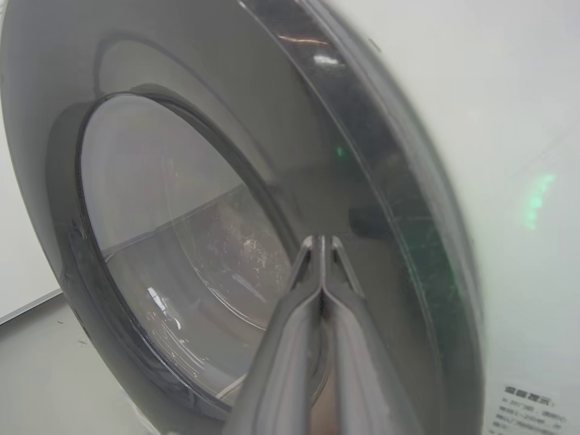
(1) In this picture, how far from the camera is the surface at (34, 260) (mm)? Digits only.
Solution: 860
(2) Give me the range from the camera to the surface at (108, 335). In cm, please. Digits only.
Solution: 32.1
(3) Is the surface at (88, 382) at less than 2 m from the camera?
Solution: yes
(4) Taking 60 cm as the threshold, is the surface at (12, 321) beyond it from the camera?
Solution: yes
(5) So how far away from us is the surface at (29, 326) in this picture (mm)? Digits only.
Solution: 922
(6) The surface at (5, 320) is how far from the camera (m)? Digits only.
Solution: 0.837
